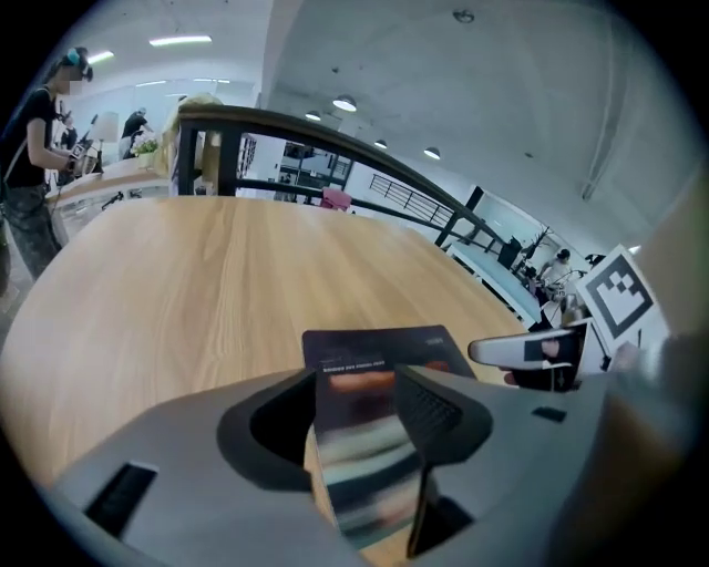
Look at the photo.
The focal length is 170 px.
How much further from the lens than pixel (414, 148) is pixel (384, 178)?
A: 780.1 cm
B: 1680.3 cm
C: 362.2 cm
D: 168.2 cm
D

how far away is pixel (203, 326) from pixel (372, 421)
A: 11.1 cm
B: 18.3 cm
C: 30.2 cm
B

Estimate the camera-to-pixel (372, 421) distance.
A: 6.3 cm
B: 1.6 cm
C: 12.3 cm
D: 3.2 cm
C

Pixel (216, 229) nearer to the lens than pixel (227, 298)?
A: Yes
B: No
B

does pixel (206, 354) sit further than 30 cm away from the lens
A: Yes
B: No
B

